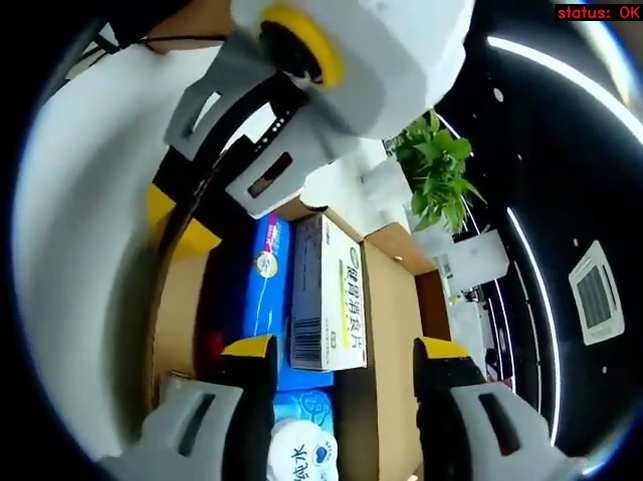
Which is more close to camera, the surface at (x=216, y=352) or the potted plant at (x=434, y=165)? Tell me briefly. The surface at (x=216, y=352) is closest.
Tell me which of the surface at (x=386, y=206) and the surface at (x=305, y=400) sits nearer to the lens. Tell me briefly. the surface at (x=305, y=400)
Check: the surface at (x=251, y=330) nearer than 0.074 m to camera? No.
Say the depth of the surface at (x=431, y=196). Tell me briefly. 0.52 m.
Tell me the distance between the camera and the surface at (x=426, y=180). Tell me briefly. Roughly 0.46 m from the viewpoint.
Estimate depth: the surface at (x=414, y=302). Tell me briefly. It's roughly 0.28 m from the lens.
